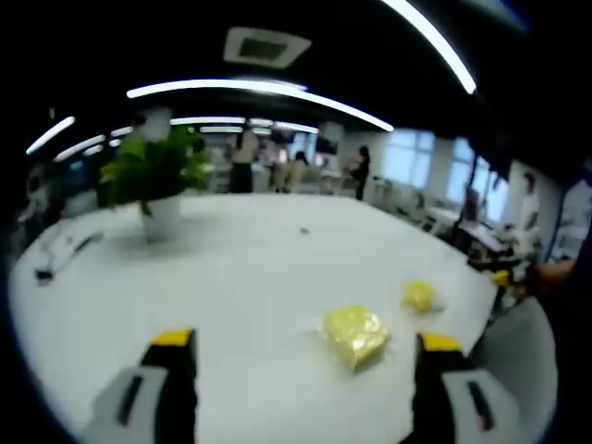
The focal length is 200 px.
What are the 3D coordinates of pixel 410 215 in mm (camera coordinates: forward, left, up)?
(4189, -2530, 637)

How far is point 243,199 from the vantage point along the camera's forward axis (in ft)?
2.998

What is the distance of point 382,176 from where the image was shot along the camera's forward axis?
190.20 inches

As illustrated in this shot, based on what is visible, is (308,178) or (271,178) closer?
(308,178)

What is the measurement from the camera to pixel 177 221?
0.478 meters

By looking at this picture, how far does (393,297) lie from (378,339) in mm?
181

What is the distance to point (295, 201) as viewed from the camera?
1.019 meters

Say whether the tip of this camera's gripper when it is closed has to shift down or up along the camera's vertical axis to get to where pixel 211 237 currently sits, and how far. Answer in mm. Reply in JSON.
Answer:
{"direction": "up", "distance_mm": 62}

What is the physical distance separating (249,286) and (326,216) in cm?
55.6

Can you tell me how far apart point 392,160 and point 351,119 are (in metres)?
1.997

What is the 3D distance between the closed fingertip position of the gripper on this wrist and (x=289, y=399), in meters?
0.148

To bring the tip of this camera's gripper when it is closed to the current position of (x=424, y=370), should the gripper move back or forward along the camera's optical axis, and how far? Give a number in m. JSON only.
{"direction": "back", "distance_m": 0.064}

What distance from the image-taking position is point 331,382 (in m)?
0.203

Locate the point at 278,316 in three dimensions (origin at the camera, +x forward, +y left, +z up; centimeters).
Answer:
(30.1, 4.5, -12.5)

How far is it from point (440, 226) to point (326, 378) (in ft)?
7.787

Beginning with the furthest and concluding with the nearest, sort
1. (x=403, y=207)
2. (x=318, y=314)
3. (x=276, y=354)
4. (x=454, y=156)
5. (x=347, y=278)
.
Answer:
1. (x=403, y=207)
2. (x=454, y=156)
3. (x=347, y=278)
4. (x=318, y=314)
5. (x=276, y=354)

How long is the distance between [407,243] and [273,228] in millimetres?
523

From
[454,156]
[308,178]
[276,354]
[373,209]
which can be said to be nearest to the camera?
[276,354]

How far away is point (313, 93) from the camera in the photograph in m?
3.247

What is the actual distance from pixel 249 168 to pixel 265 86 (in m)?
1.991

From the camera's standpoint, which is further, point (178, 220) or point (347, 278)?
point (178, 220)

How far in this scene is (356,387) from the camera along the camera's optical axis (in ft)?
0.645

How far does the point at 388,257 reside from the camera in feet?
1.848

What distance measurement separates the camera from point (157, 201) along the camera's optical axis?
0.392 meters

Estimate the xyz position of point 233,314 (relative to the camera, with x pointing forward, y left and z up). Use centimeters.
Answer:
(28.5, 11.8, -12.0)

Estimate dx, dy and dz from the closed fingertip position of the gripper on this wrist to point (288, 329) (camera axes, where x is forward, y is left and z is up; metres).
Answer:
(0.156, 0.025, -0.088)

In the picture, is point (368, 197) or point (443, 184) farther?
point (368, 197)
